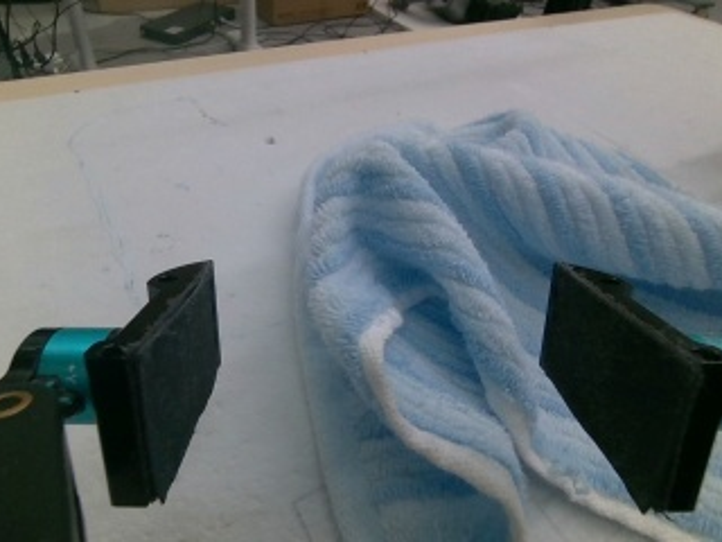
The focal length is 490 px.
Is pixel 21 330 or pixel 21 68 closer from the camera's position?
pixel 21 330

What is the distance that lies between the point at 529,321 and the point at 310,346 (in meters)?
0.075

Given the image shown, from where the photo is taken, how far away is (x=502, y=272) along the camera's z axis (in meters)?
0.181

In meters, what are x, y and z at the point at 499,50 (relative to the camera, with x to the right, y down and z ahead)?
(0.110, -0.176, 0.396)

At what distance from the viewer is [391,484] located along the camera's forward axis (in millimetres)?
126

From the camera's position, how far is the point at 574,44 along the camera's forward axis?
43.1 cm

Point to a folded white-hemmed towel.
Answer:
[488,281]

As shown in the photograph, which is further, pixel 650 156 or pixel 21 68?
pixel 21 68

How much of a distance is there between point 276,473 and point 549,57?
39.0cm

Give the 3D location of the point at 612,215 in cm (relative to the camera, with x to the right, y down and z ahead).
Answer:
(8.8, -1.9, 17.6)

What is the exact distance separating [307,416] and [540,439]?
0.066 metres

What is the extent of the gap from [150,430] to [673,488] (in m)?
0.072

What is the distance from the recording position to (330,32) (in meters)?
2.145

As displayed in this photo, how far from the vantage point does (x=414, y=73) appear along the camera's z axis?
346 millimetres

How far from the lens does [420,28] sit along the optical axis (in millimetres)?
2220

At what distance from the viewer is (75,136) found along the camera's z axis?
241mm

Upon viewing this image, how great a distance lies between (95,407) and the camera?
6.7 centimetres

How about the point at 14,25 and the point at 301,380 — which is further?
the point at 14,25
